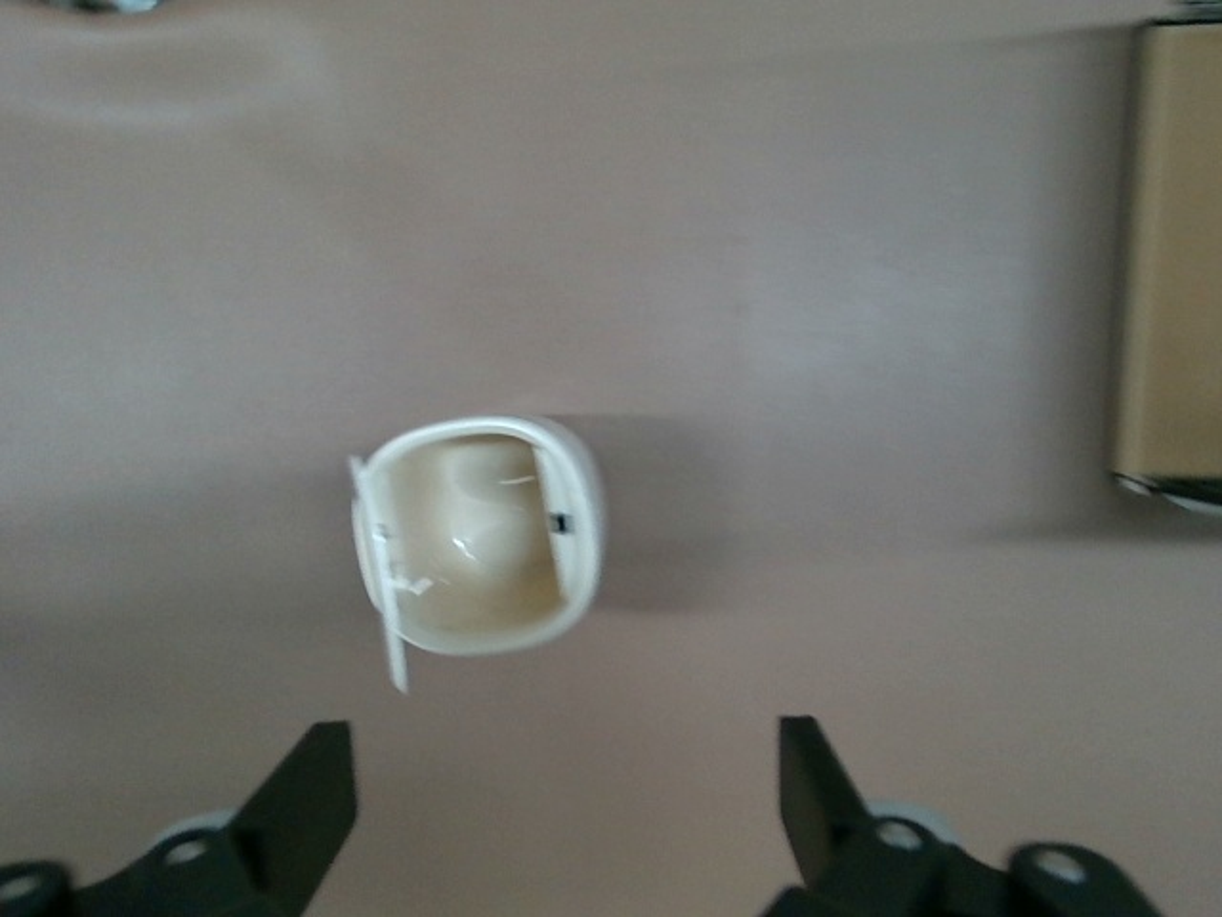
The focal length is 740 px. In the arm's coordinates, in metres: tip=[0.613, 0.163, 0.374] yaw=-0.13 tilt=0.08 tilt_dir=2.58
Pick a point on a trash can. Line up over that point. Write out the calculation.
Trash can: pixel (487, 539)
Going straight down, the gripper lands at: (649, 482)
Error right in the image ≈ -0.094 m
Error up in the image ≈ -0.021 m
Image right, in the arm's axes = (cos(yaw), sin(yaw)) = (cos(-0.13), sin(-0.13)) = (0.992, -0.130)
Image up, in the arm's axes = (-sin(yaw), cos(yaw)) = (0.130, 0.992)
Move = error right · image right + error up · image up = -0.094 · (0.992, -0.130) + (-0.021) · (0.130, 0.992) = (-0.096, -0.009) m
Goal = tip + move = (0.613, 0.163) + (-0.096, -0.009) = (0.517, 0.154) m
Distance to move = √((-0.096)² + (-0.009)²) = 0.096 m
Lined up to begin with (within 0.02 m)? 0.096 ≥ 0.02, so no
